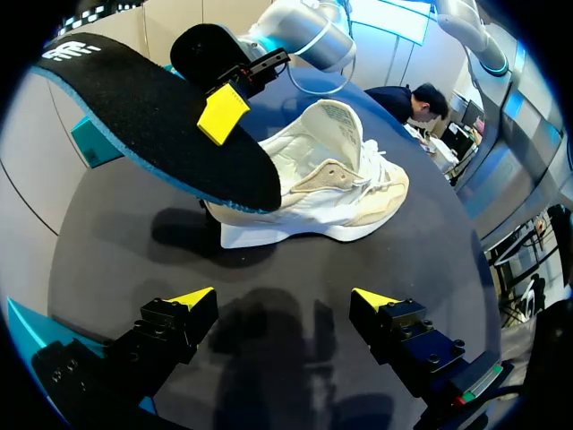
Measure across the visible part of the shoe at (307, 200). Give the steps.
Actual size ≈ 14.8 cm
Edge pixels: (263, 140), (336, 239)
Apparent size = √((336 − 263)² + (239 − 140)²) = 123 px
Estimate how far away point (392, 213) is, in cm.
22.2
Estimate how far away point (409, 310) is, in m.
0.07
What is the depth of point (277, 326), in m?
0.18
